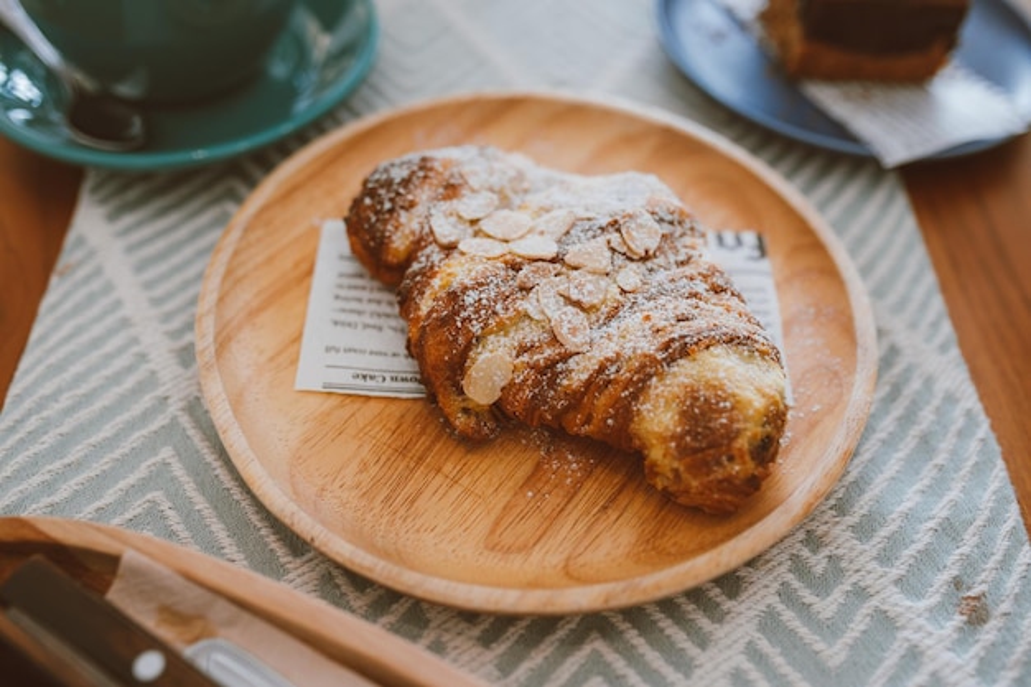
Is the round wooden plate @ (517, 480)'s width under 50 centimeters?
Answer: Yes.
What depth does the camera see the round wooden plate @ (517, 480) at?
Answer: 43.8 centimeters.
